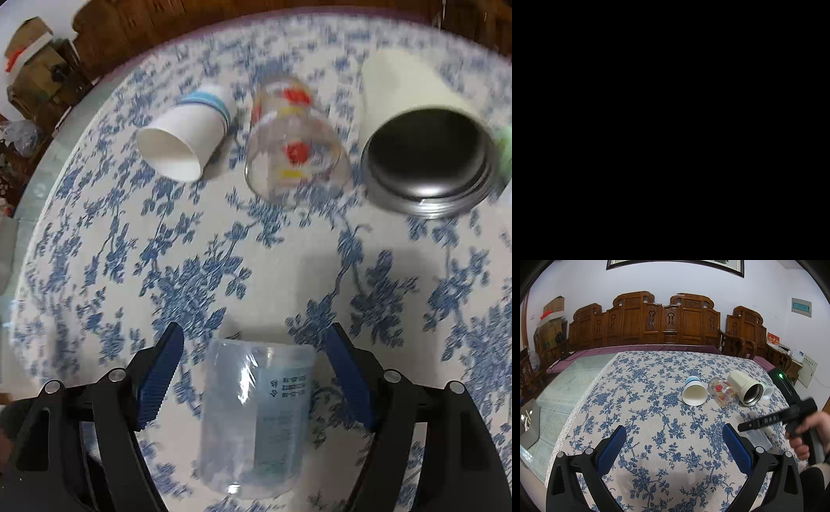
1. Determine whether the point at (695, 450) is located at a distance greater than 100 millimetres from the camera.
Yes
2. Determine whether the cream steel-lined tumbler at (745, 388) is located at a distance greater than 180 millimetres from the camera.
Yes
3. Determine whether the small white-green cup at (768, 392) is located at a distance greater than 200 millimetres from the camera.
Yes
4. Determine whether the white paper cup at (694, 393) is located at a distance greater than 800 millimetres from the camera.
No
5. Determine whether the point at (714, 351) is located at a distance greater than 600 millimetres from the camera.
Yes
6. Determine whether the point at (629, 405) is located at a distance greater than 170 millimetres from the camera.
Yes
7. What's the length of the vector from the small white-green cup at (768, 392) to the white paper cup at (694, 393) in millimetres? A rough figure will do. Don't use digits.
Three hundred twenty-two millimetres
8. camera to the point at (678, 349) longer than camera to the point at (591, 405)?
Yes
